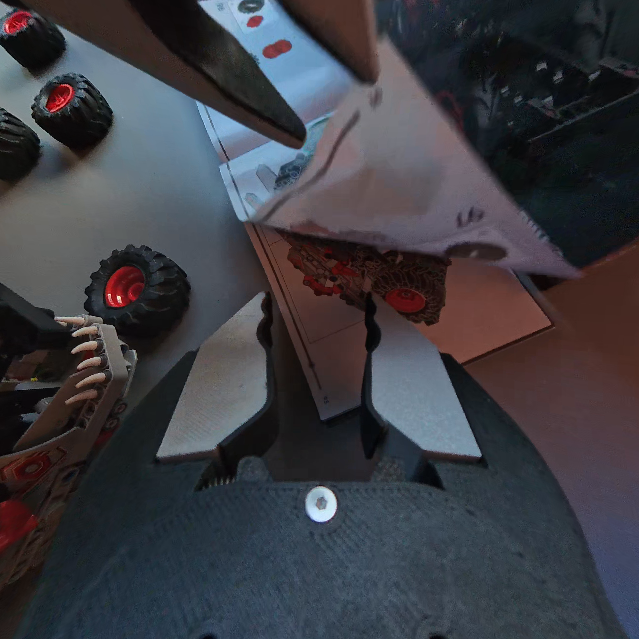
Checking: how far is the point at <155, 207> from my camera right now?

20 cm or so.

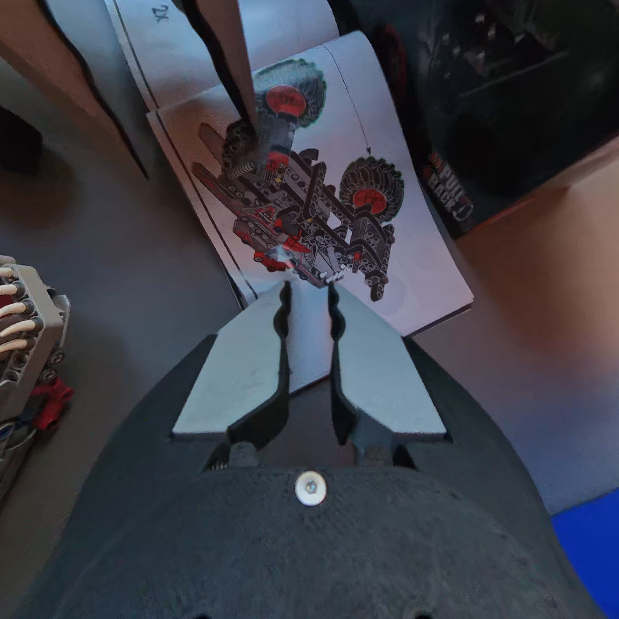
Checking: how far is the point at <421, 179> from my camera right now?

17 cm or so.

